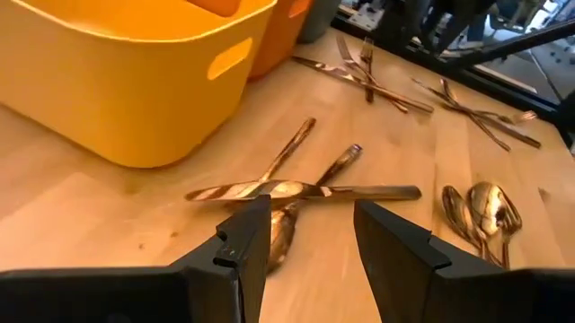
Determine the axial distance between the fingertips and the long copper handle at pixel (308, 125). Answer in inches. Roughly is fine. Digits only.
9

